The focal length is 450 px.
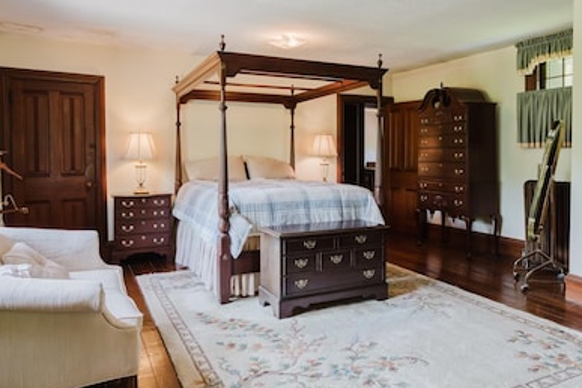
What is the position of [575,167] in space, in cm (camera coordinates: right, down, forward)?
(237, -22, 360)

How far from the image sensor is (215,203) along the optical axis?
4.10 metres

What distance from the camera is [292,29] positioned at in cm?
451

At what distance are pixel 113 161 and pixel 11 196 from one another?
108cm

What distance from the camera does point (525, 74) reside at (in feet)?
16.0

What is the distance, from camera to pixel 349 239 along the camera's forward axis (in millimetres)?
3652

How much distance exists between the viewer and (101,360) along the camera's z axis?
2064mm

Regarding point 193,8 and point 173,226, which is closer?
point 193,8

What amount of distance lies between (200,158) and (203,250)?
6.04 feet

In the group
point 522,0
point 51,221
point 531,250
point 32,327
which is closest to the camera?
point 32,327

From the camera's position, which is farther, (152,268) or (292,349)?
(152,268)

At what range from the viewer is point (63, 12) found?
4.11m

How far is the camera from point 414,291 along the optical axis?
4.02 m

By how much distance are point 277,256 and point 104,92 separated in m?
3.29

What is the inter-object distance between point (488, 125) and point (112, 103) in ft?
14.9

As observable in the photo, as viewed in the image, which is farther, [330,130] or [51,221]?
[330,130]

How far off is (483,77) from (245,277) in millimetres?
3898

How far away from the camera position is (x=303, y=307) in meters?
3.54

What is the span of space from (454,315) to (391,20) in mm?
2666

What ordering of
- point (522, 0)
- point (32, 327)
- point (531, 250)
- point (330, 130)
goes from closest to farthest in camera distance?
point (32, 327)
point (522, 0)
point (531, 250)
point (330, 130)

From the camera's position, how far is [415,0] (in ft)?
11.7

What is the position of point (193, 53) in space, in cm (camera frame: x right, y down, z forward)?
(-122, -179, 570)

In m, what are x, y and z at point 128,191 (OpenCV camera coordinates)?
(-1.94, -0.04, 5.62)
